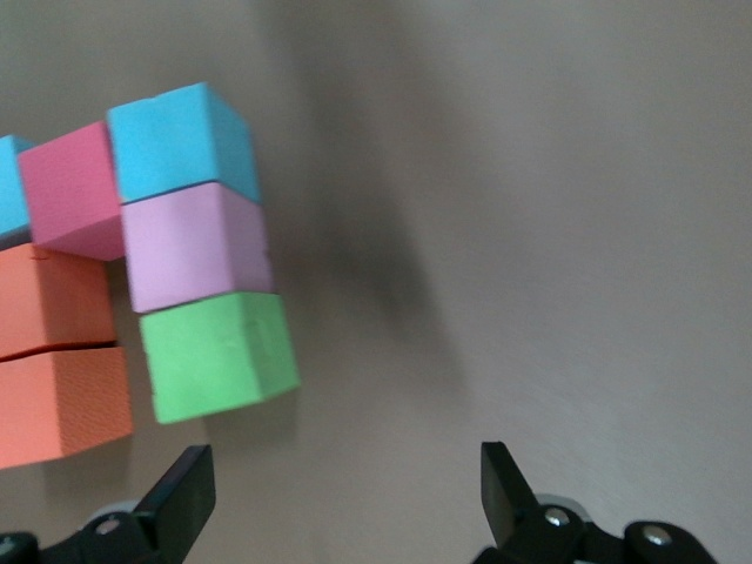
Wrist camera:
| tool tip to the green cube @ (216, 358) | 4.1 in |
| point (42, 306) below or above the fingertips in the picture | above |
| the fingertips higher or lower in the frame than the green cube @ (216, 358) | lower |
